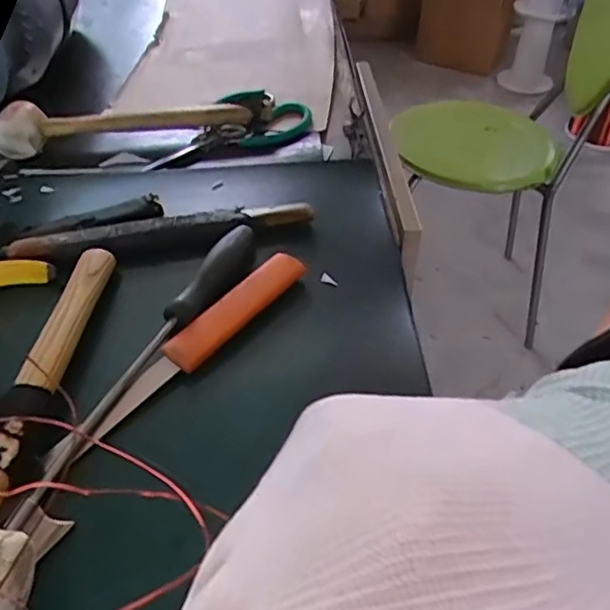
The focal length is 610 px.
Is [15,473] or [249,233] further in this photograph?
[249,233]

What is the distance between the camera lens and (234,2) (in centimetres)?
110.4

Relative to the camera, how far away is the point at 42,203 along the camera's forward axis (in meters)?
0.550

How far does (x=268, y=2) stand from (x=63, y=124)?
59.8 centimetres

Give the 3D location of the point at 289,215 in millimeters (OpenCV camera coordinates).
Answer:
(-12, -73, 494)

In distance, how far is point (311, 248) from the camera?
49.4 cm

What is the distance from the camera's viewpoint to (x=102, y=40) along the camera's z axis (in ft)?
3.053

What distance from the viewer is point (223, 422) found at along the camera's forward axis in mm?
397

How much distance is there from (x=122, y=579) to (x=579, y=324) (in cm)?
169.0

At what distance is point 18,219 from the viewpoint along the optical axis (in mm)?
530

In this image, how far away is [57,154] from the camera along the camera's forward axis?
637mm

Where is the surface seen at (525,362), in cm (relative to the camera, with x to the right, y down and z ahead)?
(54.1, 14.0, 149.1)

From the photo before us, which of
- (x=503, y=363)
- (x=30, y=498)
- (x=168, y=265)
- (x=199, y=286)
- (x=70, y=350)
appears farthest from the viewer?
(x=503, y=363)

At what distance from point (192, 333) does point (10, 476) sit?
130 millimetres

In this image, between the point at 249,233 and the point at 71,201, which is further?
the point at 71,201

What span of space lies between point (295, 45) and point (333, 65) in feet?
0.195

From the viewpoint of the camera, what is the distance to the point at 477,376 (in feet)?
4.738

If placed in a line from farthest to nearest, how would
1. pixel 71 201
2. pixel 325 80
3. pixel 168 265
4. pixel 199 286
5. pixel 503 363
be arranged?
pixel 503 363
pixel 325 80
pixel 71 201
pixel 168 265
pixel 199 286

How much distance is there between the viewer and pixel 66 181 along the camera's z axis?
580 mm

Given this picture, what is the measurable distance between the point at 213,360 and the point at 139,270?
10.9 cm

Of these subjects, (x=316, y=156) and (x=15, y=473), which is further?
(x=316, y=156)

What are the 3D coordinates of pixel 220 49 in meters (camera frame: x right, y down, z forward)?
(-0.113, -0.344, 0.813)

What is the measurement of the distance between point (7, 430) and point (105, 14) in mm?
834
